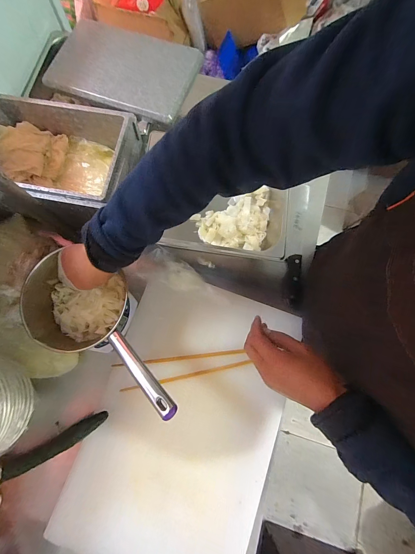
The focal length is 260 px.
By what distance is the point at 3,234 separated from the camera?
54.4cm

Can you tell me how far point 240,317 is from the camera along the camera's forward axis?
1.915 feet

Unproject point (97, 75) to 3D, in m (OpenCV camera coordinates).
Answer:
(-0.258, -0.474, 0.563)

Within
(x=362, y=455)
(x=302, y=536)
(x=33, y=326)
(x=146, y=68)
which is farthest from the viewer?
(x=302, y=536)

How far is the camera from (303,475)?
1262mm

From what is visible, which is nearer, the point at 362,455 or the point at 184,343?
the point at 362,455

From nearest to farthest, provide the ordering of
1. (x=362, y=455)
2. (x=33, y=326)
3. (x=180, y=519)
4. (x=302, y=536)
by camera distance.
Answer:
(x=362, y=455) → (x=33, y=326) → (x=180, y=519) → (x=302, y=536)

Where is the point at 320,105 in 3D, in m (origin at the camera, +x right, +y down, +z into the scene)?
(0.090, -0.139, 0.209)

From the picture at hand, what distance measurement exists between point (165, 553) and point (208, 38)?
176.1cm

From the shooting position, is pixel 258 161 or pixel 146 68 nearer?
pixel 258 161

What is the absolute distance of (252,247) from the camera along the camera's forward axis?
2.034ft

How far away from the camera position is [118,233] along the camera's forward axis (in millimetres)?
328

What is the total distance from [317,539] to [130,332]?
128.5 centimetres

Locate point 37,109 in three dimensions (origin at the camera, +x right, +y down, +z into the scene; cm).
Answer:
(-36.2, -35.9, 50.6)

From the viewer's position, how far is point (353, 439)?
0.32 m

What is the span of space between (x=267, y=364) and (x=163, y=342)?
0.26m

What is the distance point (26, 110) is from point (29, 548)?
2.993ft

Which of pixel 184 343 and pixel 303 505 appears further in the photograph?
pixel 303 505

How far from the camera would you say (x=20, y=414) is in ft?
1.50

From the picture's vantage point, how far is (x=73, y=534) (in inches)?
19.74

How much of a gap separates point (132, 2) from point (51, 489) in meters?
1.61

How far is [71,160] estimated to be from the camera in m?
0.57

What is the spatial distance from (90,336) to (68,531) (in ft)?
1.19
